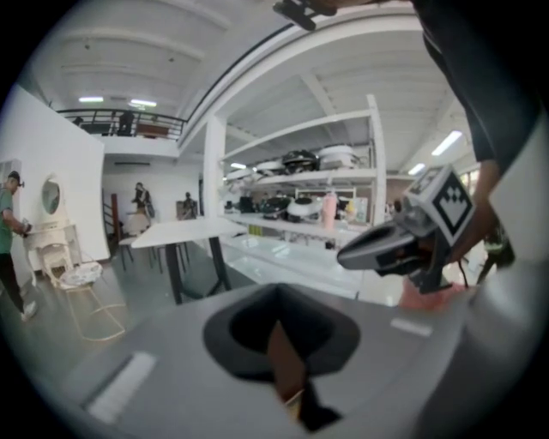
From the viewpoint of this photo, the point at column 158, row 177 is 3.32 metres away.
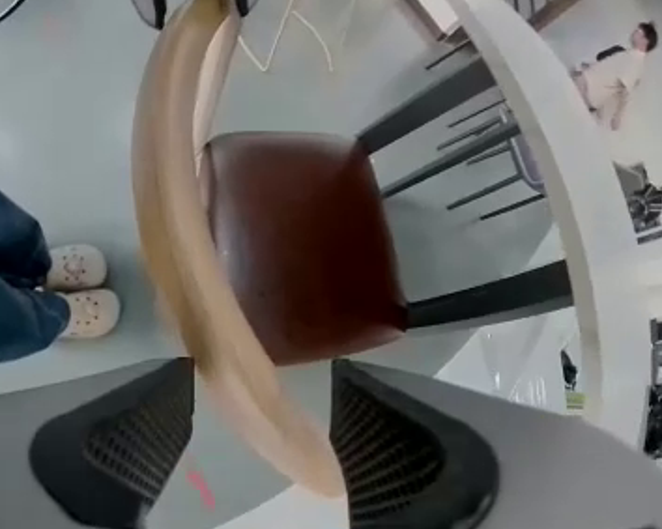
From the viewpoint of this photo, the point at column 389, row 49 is 1.42 metres away.
